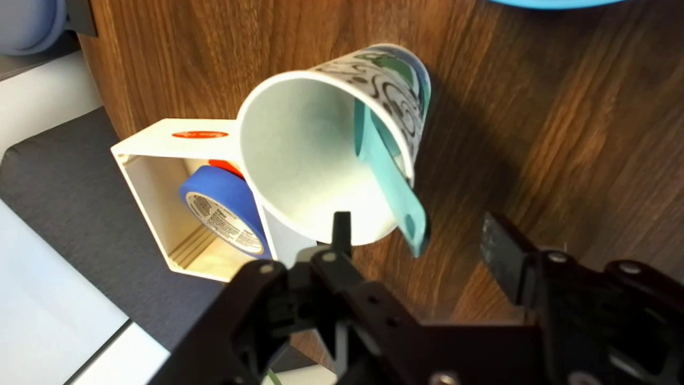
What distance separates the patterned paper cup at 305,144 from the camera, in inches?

about 8.6 in

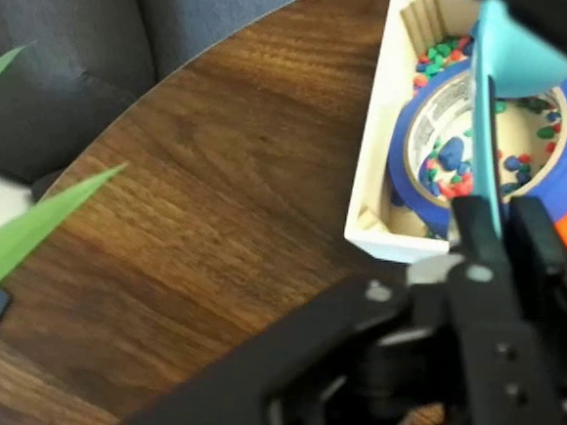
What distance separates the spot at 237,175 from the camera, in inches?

about 16.3 in

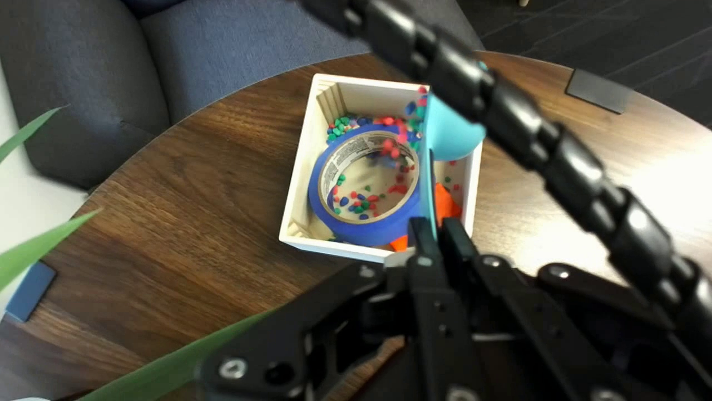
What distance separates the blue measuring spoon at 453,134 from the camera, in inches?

about 6.8 in

